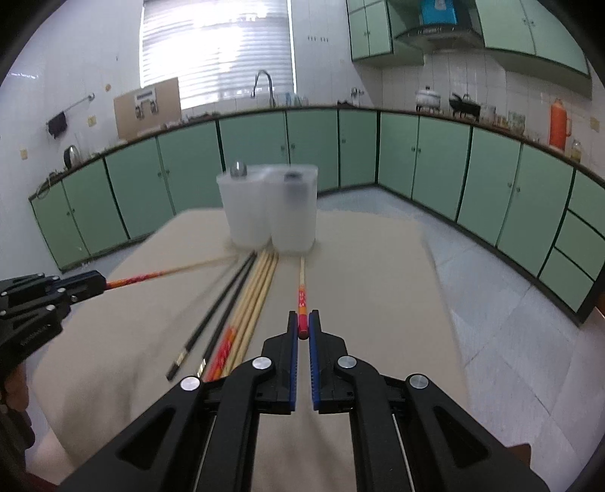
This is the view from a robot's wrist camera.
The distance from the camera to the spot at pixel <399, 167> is 175.8 cm.
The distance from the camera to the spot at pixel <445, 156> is 127.4 cm.
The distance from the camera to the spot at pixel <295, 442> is 14.4 cm.
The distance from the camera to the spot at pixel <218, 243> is 40.7 cm.
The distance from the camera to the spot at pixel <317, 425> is 15.6 cm.
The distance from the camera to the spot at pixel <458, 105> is 111.2 cm.
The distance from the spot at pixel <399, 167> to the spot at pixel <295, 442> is 203.1 cm.
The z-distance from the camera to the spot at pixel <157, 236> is 45.2 cm.
